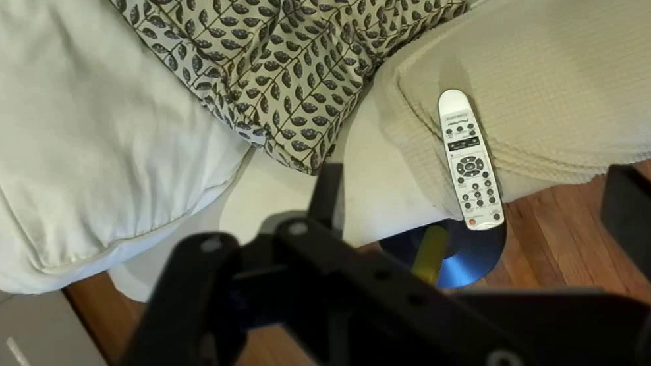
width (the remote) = 4.5 centimetres
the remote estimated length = 16.6 centimetres
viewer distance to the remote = 53.2 centimetres
